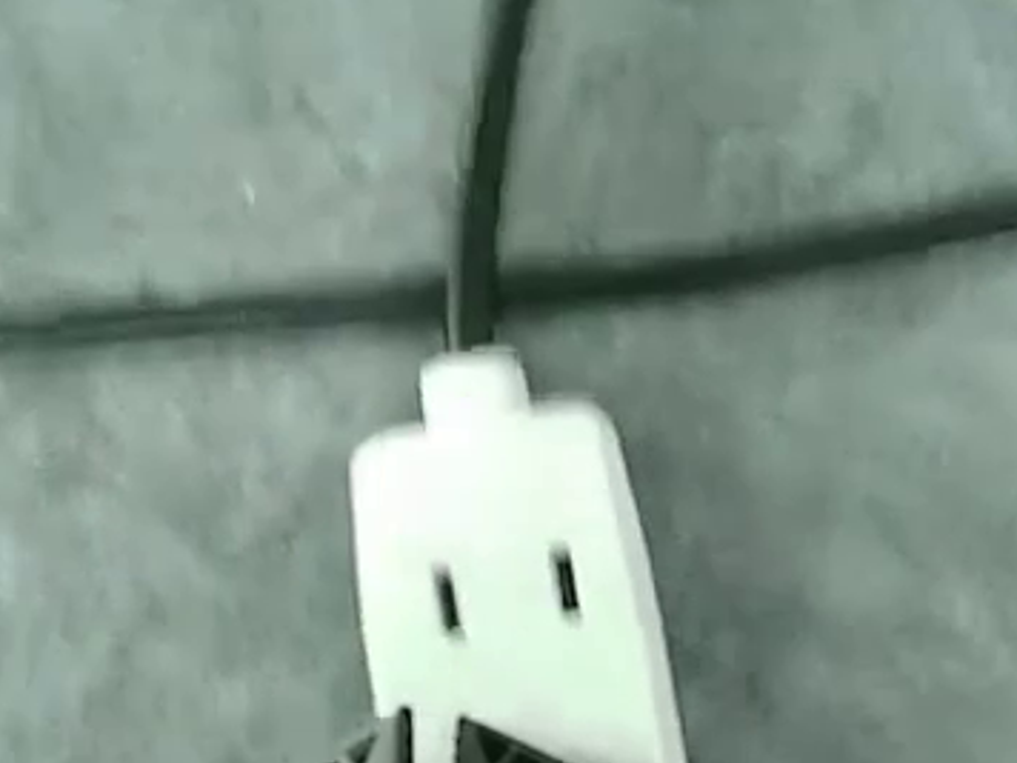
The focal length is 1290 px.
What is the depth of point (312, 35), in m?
0.15
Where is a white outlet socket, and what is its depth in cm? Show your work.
Location: (509, 581)
Endpoints: (366, 663), (658, 605)
Size in pixels = sqrt((658 - 366)^2 + (663 - 605)^2) = 298 px
True size ≈ 3.0 cm
Distance from the camera = focal length * true size / size in pixels = 1290 * 3.0 / 298 = 13.0 cm
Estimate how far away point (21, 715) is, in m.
0.14
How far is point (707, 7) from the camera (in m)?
0.15
